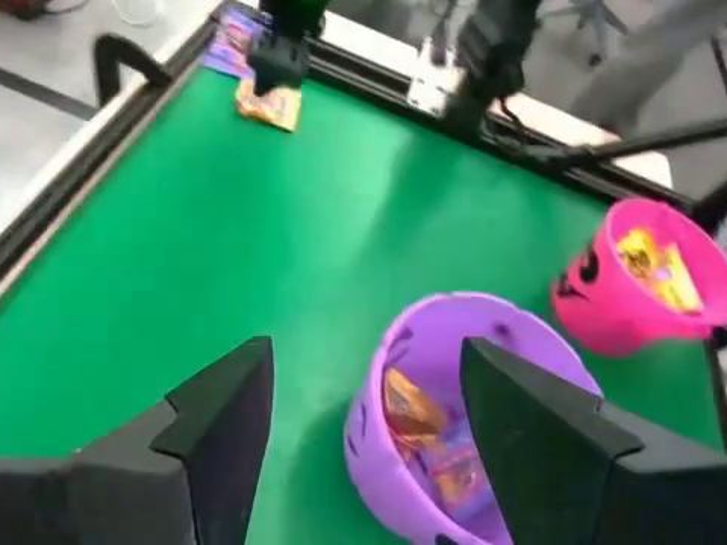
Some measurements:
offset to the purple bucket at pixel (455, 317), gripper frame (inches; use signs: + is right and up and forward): +3, -4, +10
